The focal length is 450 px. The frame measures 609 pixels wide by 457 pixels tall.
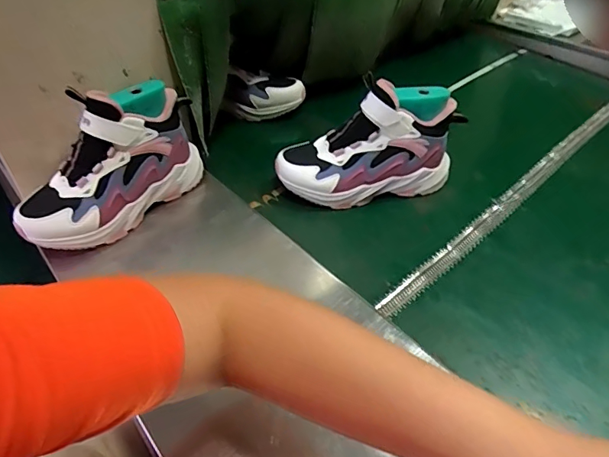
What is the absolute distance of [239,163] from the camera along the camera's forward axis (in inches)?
28.37

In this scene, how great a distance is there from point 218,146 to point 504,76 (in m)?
0.663

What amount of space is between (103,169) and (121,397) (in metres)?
0.337

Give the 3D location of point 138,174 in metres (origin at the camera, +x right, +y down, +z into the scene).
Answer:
(-0.193, -0.062, 0.504)

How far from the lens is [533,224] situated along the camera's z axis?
1.935ft

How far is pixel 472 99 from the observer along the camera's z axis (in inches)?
40.93

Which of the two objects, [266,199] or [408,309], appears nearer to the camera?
[408,309]

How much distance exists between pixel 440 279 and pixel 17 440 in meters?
0.444

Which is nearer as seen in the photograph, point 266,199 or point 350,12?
point 266,199

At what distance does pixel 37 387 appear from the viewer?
17.8cm

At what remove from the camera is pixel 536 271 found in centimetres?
53.1

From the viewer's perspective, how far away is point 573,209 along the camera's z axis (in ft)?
2.011

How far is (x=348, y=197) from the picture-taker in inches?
23.64

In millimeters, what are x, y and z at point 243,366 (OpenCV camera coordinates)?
(-38, 84, 271)

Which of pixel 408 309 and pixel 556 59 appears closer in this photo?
pixel 408 309

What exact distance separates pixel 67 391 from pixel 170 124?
1.282 ft

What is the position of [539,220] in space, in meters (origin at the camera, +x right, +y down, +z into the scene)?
(0.295, -0.010, 0.596)

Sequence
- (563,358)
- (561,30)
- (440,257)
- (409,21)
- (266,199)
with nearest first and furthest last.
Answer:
(563,358)
(440,257)
(266,199)
(409,21)
(561,30)

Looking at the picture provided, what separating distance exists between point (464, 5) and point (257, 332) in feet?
2.891

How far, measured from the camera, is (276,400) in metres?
0.272

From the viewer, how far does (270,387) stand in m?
0.271

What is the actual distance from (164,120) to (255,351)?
0.346 m

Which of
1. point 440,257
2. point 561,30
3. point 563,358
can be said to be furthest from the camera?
point 561,30
